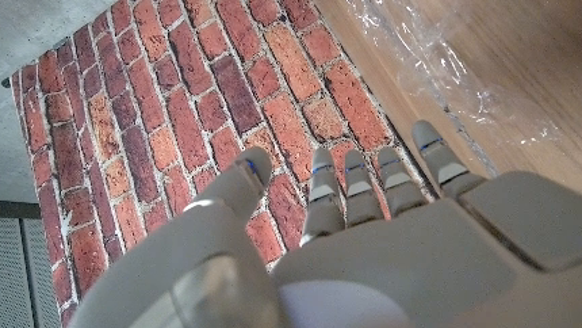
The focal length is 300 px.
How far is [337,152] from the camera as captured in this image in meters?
0.572

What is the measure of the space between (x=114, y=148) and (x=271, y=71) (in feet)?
1.393

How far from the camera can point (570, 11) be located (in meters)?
0.108

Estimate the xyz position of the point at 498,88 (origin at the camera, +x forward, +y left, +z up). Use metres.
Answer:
(0.180, -0.134, 0.044)

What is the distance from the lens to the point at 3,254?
4.472ft

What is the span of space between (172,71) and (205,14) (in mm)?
149

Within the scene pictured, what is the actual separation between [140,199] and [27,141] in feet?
1.326

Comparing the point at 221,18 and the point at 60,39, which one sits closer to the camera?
the point at 221,18

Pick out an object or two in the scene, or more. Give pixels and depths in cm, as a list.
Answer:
- plastic wrap (433, 22): 21.1 cm

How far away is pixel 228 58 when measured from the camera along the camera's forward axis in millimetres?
695

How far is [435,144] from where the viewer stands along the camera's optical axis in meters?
0.148

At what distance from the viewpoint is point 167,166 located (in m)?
0.699

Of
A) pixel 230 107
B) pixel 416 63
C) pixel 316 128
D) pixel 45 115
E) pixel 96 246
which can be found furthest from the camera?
pixel 45 115

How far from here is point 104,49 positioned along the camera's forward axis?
0.842 meters

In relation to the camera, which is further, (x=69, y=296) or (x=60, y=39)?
(x=60, y=39)

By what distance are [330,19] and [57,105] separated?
2.547ft

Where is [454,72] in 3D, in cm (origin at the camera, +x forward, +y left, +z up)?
(22.0, -12.7, 6.5)

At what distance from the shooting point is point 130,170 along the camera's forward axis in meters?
0.734
